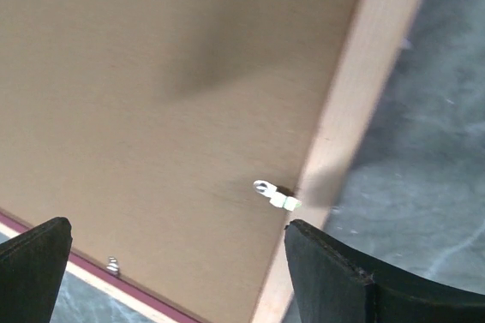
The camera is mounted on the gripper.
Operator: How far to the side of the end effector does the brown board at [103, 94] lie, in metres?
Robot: 0.045 metres left
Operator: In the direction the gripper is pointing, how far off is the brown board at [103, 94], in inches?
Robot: about 3.6 inches
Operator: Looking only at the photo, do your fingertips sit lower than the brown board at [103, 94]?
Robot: yes
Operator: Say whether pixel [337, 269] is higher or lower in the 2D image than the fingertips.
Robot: lower
